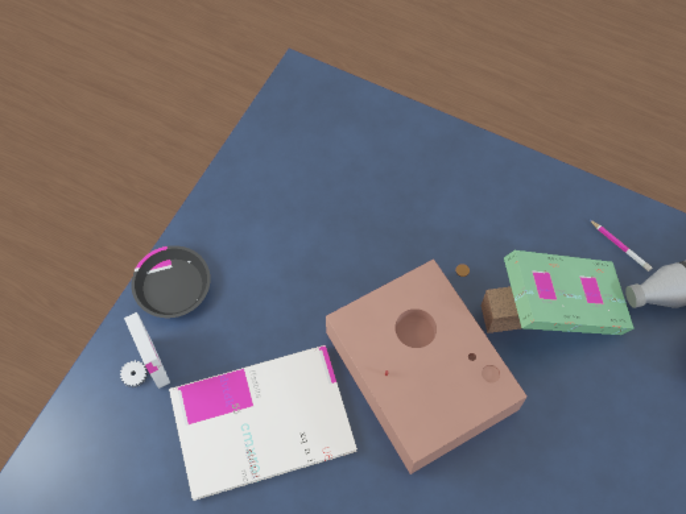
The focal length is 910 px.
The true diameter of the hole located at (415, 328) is 54 mm.
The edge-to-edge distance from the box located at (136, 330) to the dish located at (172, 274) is 26 mm.
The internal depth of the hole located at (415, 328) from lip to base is 26 mm.
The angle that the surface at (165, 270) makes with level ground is 0°.
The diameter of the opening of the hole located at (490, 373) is 23 mm.
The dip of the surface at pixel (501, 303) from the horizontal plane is 0°.
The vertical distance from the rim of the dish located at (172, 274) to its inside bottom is 16 mm.
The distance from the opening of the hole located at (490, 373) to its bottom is 5 mm.
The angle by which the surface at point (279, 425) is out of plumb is 90°.
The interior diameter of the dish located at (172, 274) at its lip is 99 mm.
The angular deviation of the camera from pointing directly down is 25°.
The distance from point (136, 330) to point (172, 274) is 153 mm.
